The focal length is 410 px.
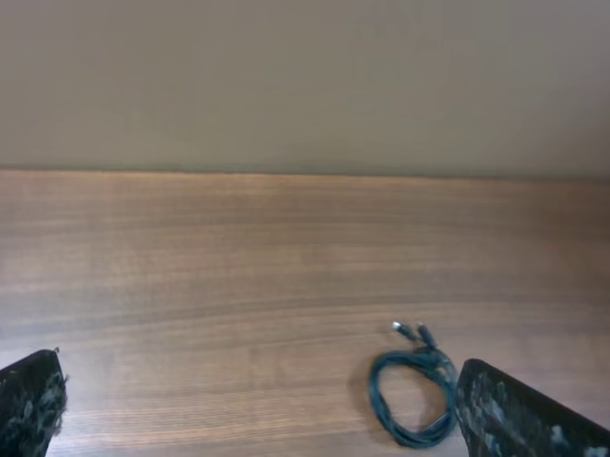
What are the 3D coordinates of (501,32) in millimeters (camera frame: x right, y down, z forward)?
(242, -244, 534)

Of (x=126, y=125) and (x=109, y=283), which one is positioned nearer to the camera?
(x=109, y=283)

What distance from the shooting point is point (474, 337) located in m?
0.579

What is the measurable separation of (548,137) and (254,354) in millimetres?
595

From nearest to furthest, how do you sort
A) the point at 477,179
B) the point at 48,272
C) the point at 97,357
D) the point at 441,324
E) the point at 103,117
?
the point at 97,357
the point at 48,272
the point at 103,117
the point at 441,324
the point at 477,179

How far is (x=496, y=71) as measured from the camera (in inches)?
23.00

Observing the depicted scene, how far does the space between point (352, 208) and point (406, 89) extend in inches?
7.49

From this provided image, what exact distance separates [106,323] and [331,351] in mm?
279

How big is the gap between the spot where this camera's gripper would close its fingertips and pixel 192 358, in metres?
0.421

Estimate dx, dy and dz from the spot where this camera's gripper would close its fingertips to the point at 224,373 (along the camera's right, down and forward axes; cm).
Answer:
(-8.5, 13.7, 38.2)

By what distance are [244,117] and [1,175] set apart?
365mm

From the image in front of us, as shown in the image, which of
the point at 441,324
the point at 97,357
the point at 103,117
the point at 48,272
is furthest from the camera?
the point at 441,324

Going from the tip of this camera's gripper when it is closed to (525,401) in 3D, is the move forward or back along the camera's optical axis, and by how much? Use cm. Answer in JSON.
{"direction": "back", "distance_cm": 1.8}

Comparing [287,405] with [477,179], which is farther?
[477,179]

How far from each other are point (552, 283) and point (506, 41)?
0.362 meters

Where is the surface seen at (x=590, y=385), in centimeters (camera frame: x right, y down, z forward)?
(37.3, 20.7, 57.6)

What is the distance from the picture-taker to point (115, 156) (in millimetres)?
595

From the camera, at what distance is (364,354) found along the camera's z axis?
1.736 feet

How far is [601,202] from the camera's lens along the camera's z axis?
794mm

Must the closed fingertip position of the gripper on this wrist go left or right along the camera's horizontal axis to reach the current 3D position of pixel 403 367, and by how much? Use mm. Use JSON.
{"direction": "right", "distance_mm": 133}

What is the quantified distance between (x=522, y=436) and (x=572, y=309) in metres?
0.672

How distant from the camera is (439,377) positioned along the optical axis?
53.0 cm

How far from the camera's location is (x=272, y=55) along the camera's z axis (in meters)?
0.503

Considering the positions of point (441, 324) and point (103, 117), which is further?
point (441, 324)

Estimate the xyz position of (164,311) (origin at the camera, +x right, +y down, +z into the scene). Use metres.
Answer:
(-0.177, 0.105, 0.502)

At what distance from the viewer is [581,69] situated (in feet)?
1.987

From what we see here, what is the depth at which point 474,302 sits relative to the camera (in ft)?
2.002
